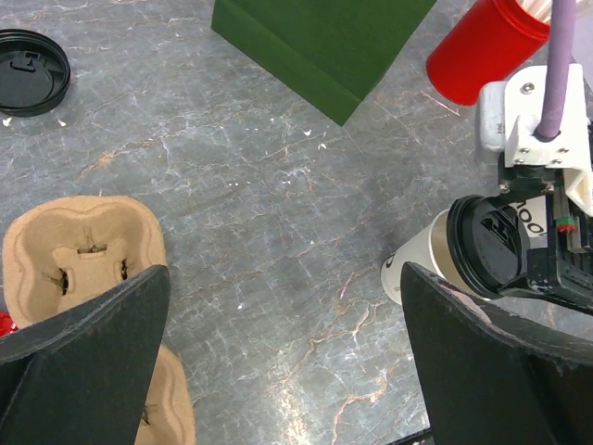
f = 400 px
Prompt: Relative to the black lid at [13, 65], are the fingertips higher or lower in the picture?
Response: lower

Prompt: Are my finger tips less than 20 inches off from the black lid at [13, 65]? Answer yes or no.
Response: yes

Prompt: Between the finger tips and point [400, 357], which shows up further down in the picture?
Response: point [400, 357]

